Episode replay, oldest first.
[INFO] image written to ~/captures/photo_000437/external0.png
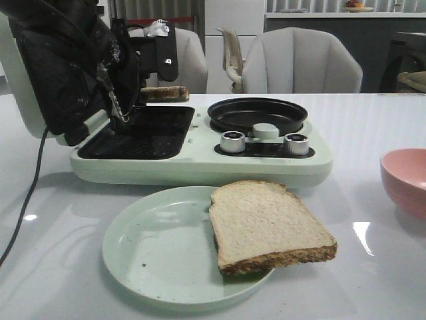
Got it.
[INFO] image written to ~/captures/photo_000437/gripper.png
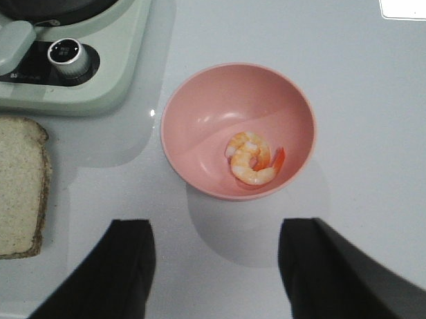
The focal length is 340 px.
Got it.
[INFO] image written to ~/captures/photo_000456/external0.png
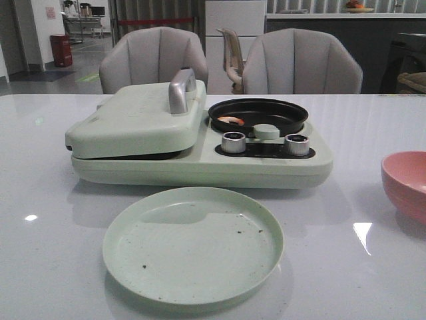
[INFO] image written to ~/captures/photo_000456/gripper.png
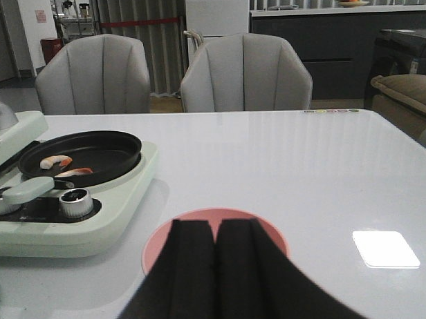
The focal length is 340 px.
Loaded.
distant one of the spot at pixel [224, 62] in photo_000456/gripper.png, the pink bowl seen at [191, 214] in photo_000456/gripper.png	The spot at pixel [224, 62] in photo_000456/gripper.png.
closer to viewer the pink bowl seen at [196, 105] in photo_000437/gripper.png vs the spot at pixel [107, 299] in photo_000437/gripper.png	The spot at pixel [107, 299] in photo_000437/gripper.png.
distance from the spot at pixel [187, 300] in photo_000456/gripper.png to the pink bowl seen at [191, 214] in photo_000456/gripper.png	311 millimeters.
